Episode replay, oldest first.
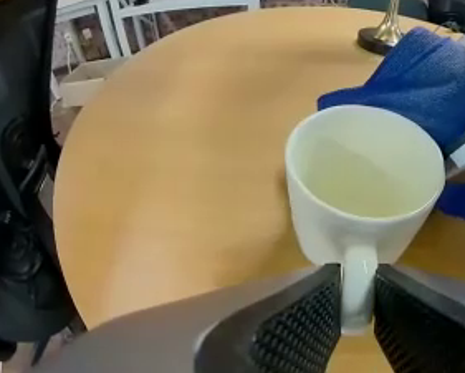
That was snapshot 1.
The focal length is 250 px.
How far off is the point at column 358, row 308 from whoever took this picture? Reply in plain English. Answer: The camera is 0.100 m from the point at column 358, row 308.
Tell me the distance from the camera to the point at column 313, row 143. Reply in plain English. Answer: About 0.139 m.
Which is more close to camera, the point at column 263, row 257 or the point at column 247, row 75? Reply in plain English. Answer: The point at column 263, row 257, it seems.
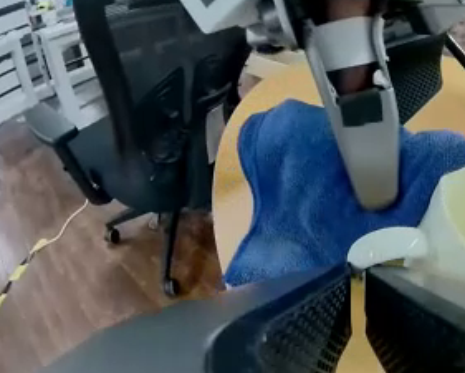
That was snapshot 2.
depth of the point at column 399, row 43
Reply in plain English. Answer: Its depth is about 0.114 m.
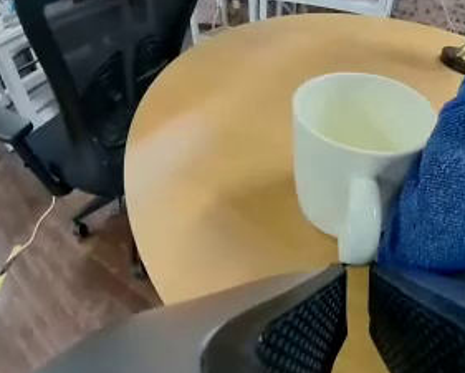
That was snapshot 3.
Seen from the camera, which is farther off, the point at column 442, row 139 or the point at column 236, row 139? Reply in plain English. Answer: The point at column 236, row 139 is deeper.
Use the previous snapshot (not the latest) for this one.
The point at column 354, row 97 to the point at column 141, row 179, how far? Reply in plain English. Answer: Somewhere around 0.670 m.
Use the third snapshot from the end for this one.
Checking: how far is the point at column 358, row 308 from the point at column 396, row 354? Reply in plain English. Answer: 0.026 m
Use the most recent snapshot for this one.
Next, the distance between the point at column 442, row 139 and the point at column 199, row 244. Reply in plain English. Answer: Estimated: 0.166 m.
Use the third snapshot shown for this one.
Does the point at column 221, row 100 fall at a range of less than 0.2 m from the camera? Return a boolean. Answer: false
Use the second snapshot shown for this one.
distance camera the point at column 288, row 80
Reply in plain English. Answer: I'd estimate 0.402 m.
